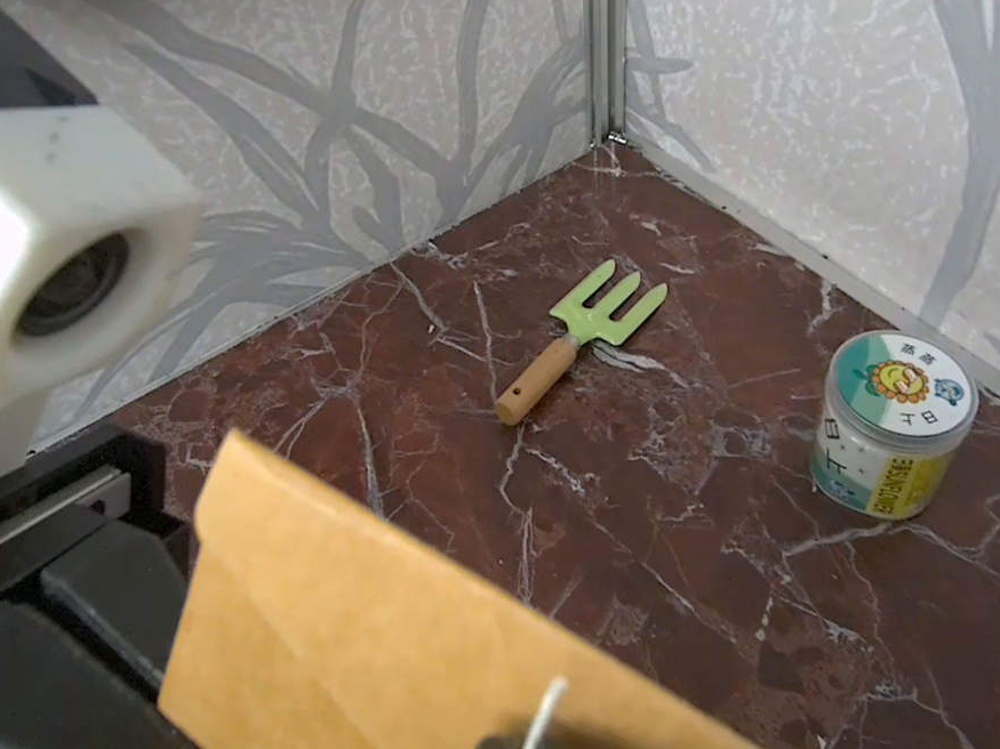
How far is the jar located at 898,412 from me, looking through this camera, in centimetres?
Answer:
46.1 cm
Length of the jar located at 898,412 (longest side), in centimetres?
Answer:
11.0 cm
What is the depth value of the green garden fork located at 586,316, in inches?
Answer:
25.4 in
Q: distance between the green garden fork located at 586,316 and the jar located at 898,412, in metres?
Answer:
0.256 m
